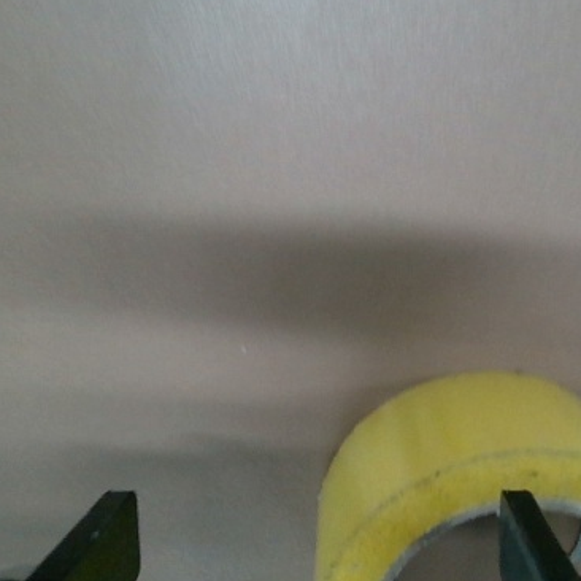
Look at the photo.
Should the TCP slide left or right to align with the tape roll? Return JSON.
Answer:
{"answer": "right"}
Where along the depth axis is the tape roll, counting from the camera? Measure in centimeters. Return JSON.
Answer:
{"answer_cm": 15.5}
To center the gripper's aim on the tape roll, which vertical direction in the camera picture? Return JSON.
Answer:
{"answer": "up"}
